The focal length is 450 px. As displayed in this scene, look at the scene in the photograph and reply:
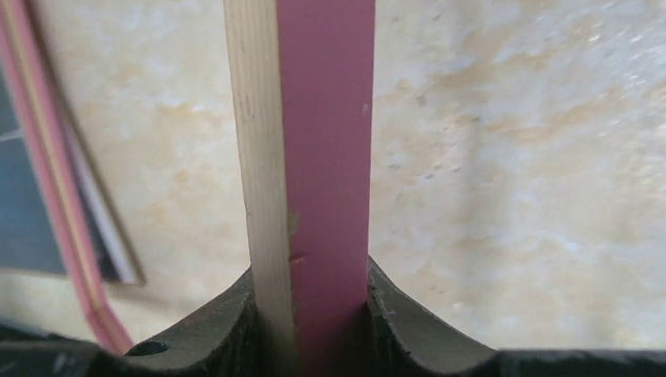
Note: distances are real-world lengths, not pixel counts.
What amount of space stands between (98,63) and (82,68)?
0.017 meters

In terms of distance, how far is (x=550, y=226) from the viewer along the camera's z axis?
0.229m

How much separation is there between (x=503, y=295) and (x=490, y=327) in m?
0.026

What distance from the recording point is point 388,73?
0.229 m

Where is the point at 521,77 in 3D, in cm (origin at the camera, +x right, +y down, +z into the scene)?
(8.5, -5.0, 20.5)

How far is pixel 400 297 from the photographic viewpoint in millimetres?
101

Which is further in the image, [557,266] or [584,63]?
[557,266]

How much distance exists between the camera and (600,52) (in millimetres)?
189

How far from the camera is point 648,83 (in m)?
0.187

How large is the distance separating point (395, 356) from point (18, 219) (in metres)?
0.479

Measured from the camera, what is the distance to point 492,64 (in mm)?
208

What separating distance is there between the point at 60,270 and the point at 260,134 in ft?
1.464

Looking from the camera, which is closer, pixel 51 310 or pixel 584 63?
pixel 584 63

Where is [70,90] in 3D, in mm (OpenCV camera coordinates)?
(-193, -72, 327)

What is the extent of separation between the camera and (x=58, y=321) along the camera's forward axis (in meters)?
0.497

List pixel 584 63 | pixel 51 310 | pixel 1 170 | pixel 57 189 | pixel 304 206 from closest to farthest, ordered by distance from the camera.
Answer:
pixel 304 206, pixel 584 63, pixel 57 189, pixel 1 170, pixel 51 310

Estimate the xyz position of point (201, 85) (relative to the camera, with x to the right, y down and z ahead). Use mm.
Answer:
(-82, -64, 279)

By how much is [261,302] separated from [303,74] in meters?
0.050

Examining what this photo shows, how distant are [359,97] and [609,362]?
5.7cm

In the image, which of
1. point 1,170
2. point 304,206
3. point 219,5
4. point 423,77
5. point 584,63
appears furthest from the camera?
point 1,170

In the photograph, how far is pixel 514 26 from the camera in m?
0.198

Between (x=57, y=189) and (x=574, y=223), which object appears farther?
(x=57, y=189)

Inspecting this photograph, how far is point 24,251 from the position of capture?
17.74 inches
